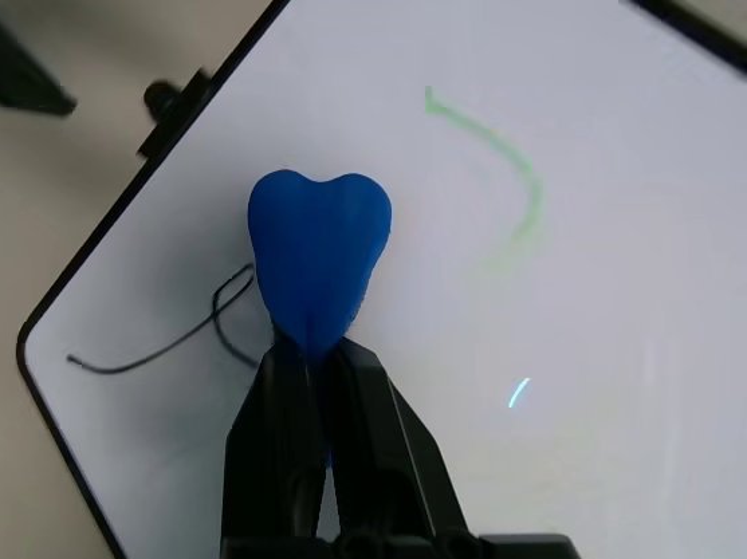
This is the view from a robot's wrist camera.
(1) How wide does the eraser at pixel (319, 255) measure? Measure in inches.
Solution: Around 1.1 inches across.
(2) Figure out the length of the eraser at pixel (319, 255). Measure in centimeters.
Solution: 4.1 centimeters end to end.
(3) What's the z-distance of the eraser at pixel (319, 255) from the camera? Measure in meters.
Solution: I'd estimate 0.119 meters.
